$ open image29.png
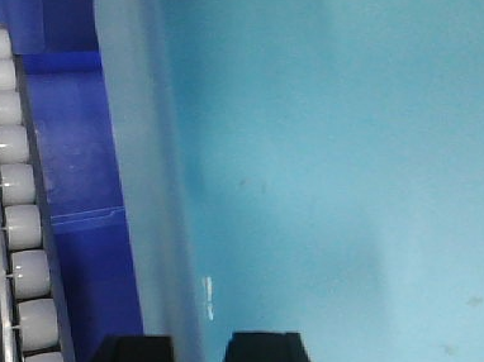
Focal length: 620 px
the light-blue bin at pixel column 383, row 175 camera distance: 22.0 centimeters.
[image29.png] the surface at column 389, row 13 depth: 22.6 centimeters.
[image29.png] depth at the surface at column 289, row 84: 21.9 centimeters.
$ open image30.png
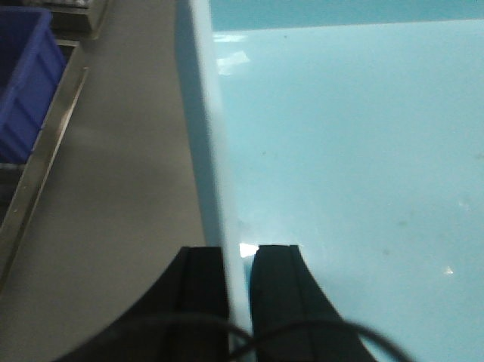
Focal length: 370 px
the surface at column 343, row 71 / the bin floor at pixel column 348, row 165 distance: 5.5 centimeters.
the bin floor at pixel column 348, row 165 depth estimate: 20.2 centimeters.
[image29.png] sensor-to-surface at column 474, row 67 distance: 23.1 centimeters.
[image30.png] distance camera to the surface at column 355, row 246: 19.2 centimeters.
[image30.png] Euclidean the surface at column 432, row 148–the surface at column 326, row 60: 7.7 centimeters.
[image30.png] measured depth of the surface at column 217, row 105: 11.6 centimeters.
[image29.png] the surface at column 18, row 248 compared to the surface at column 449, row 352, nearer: The surface at column 449, row 352.
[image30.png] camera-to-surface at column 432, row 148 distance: 21.1 centimeters.
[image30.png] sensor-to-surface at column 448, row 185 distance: 20.6 centimeters.
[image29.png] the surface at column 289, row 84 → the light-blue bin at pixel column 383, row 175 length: 4.5 centimeters.
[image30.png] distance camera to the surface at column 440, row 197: 20.4 centimeters.
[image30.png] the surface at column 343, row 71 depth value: 21.4 centimeters.
